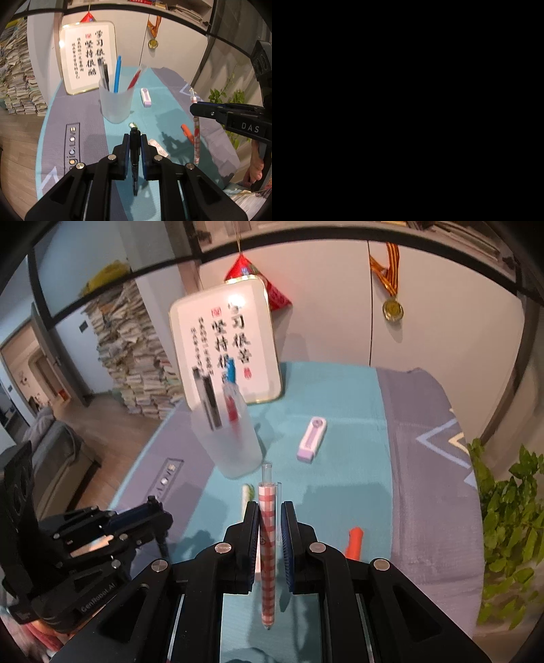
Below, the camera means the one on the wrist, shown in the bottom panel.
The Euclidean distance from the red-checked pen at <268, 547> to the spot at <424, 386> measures 43.8 cm.
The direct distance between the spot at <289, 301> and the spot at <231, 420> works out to 48.8 cm.
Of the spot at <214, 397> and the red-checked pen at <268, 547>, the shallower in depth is the red-checked pen at <268, 547>.
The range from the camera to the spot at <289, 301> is 48.1 cm.
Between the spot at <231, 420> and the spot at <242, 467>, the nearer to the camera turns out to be the spot at <231, 420>.
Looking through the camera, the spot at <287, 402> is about 36.5 cm away.
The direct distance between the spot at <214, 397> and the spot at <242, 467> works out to 9.7 cm.
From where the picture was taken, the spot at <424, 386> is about 33.6 cm away.
